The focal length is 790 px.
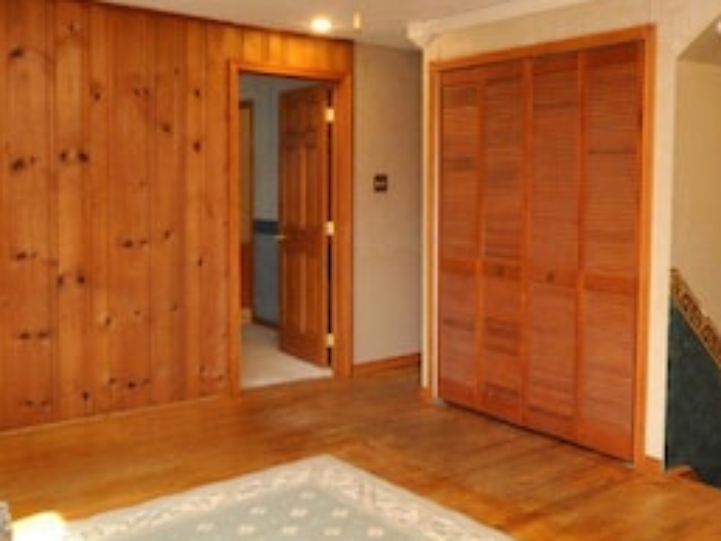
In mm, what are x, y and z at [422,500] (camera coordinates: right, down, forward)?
(292, 1013, 3545)

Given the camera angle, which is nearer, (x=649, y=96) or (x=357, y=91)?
(x=649, y=96)

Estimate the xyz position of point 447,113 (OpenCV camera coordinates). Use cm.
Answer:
(57, -99, 489)

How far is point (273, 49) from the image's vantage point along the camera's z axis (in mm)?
5301

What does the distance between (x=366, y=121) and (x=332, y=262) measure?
3.46ft

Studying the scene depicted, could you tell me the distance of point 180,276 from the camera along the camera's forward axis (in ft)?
16.8

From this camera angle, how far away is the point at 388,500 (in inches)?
140

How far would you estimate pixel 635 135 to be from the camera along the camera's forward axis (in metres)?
3.83

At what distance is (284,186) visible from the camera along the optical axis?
6.35 m

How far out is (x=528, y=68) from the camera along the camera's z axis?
14.2ft

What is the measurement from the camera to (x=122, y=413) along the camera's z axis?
4986 mm

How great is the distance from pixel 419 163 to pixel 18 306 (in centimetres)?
296

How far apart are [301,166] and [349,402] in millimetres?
1898

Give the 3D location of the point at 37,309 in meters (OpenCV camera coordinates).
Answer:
(-1.79, 0.21, 4.71)

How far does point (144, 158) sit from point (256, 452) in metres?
1.91

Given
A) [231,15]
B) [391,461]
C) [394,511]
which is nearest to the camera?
[394,511]

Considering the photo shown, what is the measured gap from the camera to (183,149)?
5.03 meters

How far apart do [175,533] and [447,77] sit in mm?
3042

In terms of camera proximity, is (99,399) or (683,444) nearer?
(683,444)

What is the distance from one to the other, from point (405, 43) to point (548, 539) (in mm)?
3833

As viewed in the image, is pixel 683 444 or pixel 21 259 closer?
pixel 683 444

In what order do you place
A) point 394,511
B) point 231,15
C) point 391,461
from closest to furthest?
point 394,511 < point 391,461 < point 231,15

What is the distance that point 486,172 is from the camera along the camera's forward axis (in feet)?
15.2
